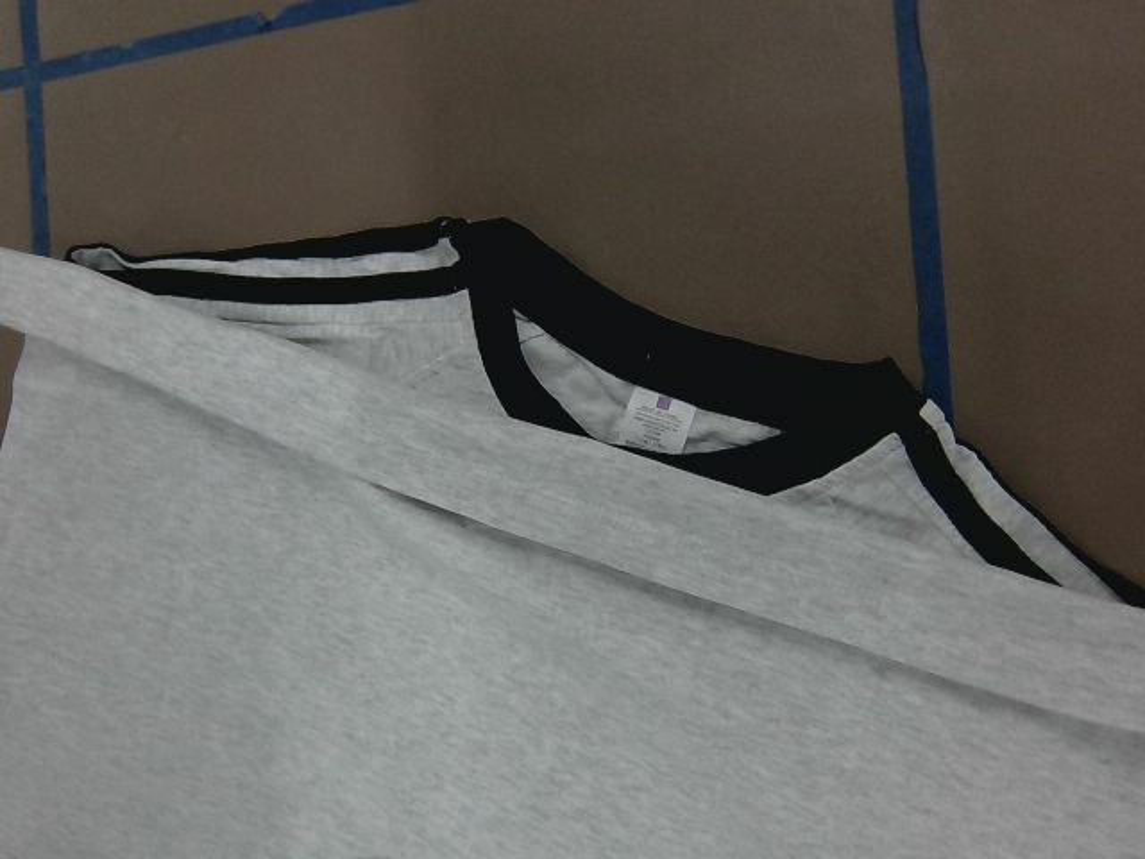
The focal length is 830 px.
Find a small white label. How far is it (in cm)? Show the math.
Position in the image: (657, 421)
Endpoints: (625, 413), (688, 434)
Span in pixels = √((688 - 625)² + (434 - 413)²) = 66 px
Physical span ≈ 2.6 cm
Distance = focal length · physical span / span in pixels = 830 · 2.6 / 66 = 32.7 cm
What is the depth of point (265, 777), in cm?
35.5
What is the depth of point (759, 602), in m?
0.31
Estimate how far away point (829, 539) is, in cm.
30.1
